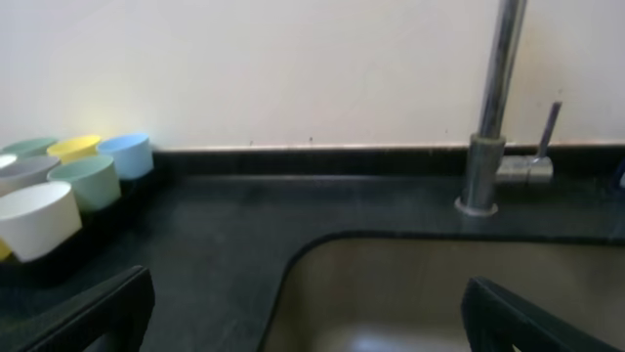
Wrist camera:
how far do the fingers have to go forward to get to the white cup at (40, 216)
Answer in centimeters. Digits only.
18.9
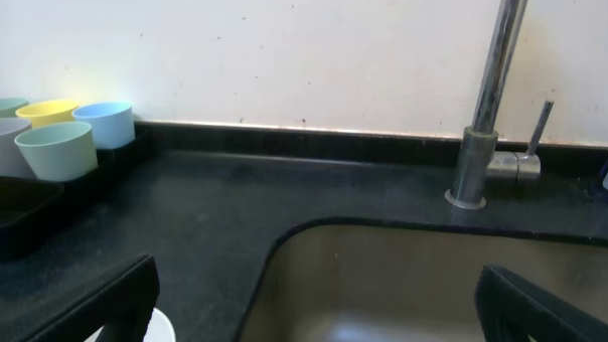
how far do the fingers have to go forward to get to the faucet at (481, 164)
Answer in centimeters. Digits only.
25.7
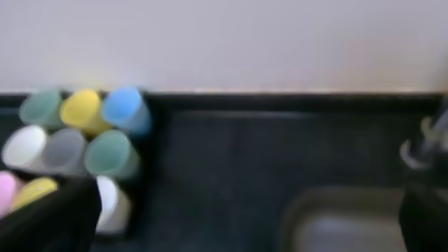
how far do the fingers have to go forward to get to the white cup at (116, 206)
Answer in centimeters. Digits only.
24.5
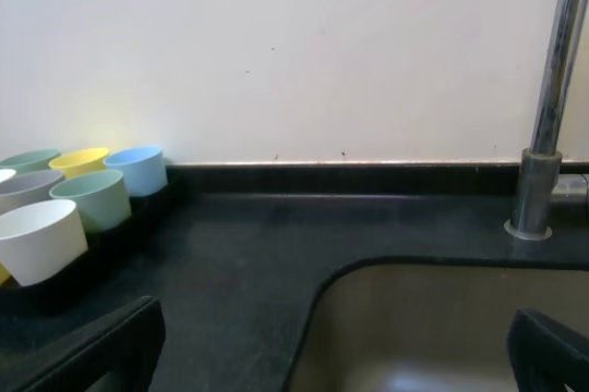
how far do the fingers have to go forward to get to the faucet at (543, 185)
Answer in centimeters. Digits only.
25.0
